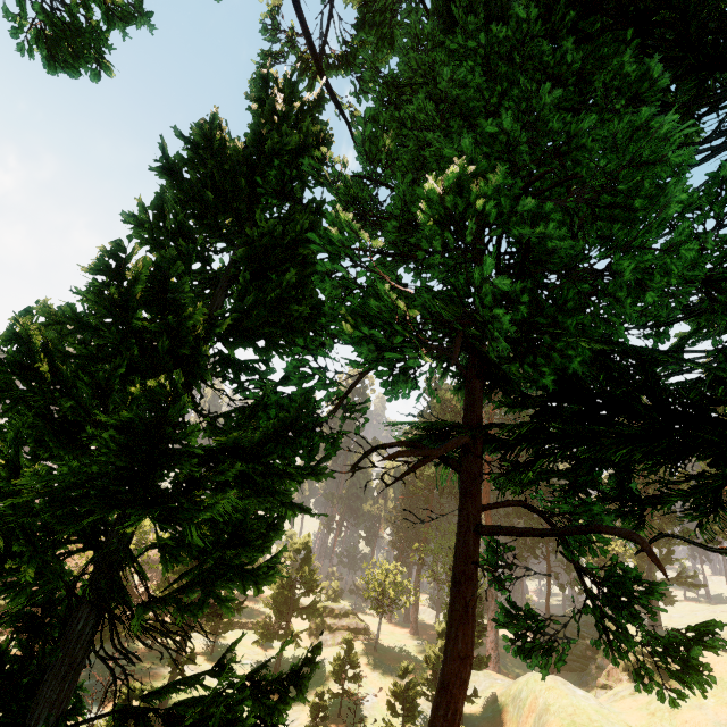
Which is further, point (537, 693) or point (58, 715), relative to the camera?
point (537, 693)

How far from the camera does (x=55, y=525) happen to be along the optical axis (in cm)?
733

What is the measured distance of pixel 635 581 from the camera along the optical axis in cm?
800

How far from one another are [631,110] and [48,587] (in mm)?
14221

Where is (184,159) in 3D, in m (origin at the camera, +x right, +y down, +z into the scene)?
(-4.40, -5.02, 8.95)

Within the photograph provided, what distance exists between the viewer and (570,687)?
31.8 m

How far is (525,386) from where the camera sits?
39.1 ft

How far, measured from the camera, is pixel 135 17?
10.9m

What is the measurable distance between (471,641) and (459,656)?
1.22 feet

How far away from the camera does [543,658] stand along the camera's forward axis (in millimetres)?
7910

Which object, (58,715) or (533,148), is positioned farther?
(533,148)

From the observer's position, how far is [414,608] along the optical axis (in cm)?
5747

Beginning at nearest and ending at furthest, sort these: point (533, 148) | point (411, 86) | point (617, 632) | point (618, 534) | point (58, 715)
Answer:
point (618, 534) → point (58, 715) → point (617, 632) → point (533, 148) → point (411, 86)

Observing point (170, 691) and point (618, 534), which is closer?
point (618, 534)

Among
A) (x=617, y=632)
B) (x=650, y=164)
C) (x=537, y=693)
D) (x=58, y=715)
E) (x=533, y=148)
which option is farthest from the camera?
(x=537, y=693)

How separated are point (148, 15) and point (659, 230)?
1574 centimetres

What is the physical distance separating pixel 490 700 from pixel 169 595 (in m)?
45.6

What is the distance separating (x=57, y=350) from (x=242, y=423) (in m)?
3.32

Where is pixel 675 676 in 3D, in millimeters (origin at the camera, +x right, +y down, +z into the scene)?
(5810, 5832, 6773)

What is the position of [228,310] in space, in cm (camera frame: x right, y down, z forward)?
(-279, -109, 754)

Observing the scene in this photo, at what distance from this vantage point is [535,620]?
806cm

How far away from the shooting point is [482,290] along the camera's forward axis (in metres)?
4.45

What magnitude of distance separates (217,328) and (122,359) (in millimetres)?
1630
